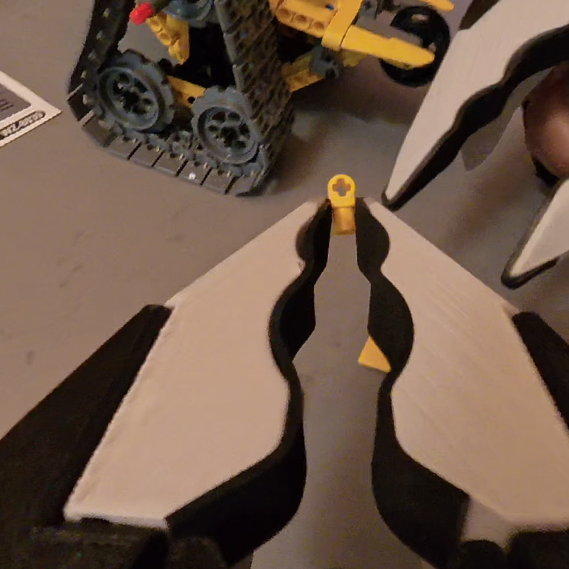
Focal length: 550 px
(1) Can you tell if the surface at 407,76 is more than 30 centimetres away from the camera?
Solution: no
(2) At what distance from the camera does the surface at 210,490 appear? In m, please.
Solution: It's roughly 0.069 metres from the lens.
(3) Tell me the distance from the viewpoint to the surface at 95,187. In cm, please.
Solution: It's 25.9 centimetres away.
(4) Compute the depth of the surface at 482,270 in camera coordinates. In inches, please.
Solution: It's roughly 10.1 inches from the lens.
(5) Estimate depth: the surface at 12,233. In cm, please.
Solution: It's about 24.0 centimetres away.
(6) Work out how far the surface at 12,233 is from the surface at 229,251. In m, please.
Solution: Roughly 0.088 metres.
